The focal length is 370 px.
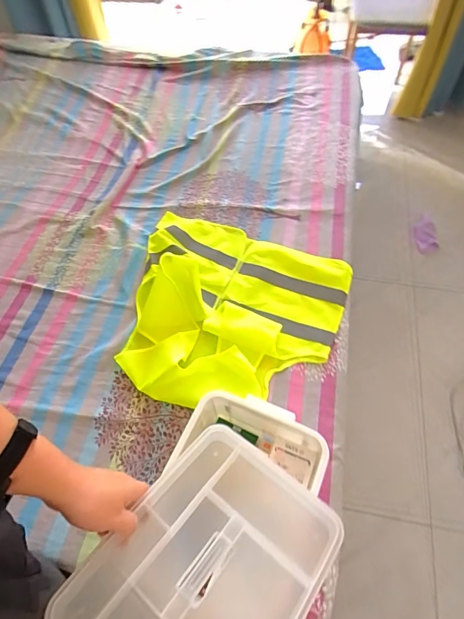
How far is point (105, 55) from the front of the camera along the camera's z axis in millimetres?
1433

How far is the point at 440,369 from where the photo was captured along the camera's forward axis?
3.929ft

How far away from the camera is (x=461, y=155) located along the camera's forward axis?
5.451 ft

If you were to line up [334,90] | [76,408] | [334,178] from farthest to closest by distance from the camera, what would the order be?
[334,90] > [334,178] > [76,408]

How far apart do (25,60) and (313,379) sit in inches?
66.14

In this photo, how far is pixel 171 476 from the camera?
1.604 feet

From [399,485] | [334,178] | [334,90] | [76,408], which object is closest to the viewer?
[76,408]

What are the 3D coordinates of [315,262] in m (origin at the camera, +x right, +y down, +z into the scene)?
(0.217, -0.123, 0.962)

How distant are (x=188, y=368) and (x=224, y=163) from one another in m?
0.70

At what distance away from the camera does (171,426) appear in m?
0.77

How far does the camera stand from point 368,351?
48.89 inches

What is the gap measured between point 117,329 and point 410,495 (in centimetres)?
88.5

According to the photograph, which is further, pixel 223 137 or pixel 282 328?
pixel 223 137

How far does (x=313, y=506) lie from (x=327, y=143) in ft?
3.67

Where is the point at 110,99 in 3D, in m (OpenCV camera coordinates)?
(-0.443, -0.767, 1.353)

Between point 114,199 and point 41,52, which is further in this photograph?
point 41,52

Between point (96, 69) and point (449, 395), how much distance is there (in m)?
1.71

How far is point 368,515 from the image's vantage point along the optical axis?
1008 mm

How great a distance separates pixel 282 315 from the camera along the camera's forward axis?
0.90 m

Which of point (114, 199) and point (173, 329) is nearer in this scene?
point (173, 329)

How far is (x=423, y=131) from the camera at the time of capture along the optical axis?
5.865 feet

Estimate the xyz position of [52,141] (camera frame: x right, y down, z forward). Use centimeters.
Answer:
(-60.0, -56.2, 123.9)

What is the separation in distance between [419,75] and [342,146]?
96.2 cm
